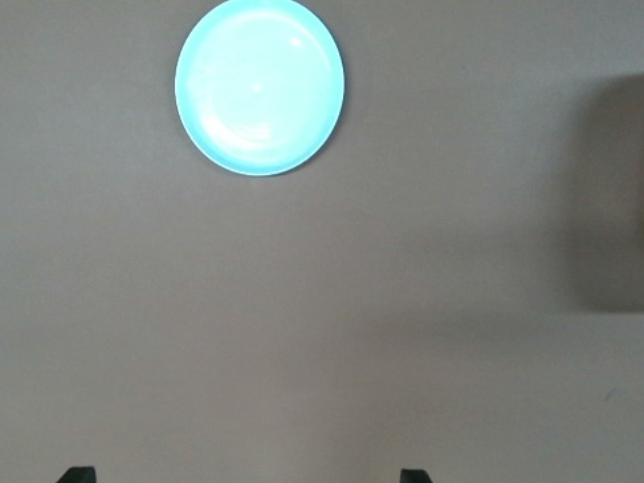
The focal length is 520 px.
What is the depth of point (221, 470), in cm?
69.4
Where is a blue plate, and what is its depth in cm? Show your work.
Position in the image: (259, 72)
Edge pixels: (198, 146), (321, 22)
Size in the image = √((321 - 198)² + (146 - 22)²) = 175 px
Physical size ≈ 18.5 cm
Depth = focal length × physical size / size in the image = 520 × 18.5 / 175 = 55.0 cm
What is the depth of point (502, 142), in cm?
56.1
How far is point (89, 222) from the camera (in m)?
0.628
